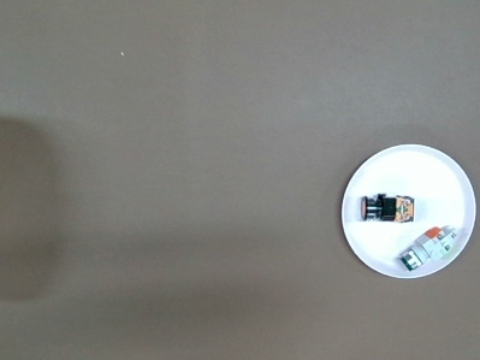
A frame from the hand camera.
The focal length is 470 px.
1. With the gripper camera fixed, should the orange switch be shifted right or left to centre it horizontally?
left
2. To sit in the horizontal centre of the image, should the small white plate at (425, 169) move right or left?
left
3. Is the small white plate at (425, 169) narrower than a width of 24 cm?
Yes.
